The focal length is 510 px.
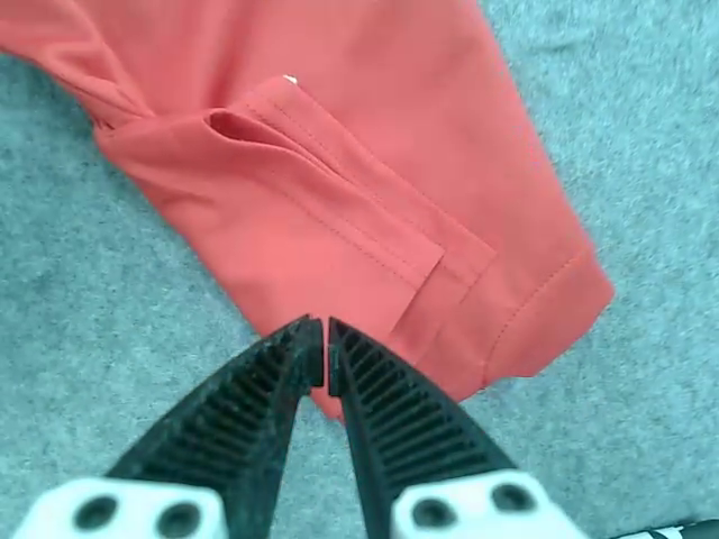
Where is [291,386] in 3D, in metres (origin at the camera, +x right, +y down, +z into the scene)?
(-0.014, 0.027, 0.112)

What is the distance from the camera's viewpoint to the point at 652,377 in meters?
0.235

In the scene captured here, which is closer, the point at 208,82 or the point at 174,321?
the point at 208,82

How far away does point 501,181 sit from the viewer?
196 mm

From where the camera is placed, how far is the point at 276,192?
0.613 ft

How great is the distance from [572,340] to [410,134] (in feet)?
0.359

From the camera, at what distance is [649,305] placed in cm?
22.6

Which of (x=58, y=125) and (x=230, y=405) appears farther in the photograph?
(x=58, y=125)

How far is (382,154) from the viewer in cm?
19.2

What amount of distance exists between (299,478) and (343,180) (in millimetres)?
133

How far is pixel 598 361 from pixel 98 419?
0.215 meters

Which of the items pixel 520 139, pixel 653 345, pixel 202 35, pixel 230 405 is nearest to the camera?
pixel 230 405

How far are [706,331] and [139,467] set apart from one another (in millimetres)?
247

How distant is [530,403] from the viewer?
230mm

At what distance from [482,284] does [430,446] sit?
124 millimetres

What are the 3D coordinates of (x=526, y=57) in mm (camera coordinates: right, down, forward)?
(66, -78, 196)

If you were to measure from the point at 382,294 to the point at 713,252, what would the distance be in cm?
15.0

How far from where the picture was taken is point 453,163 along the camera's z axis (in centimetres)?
19.5

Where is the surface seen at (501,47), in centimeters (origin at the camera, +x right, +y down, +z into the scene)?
(5.6, -8.1, 19.4)

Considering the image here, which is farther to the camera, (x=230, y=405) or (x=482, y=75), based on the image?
(x=482, y=75)

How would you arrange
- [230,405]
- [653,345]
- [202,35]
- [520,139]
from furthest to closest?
[653,345] → [520,139] → [202,35] → [230,405]

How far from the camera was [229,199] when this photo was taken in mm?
184

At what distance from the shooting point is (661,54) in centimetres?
20.1
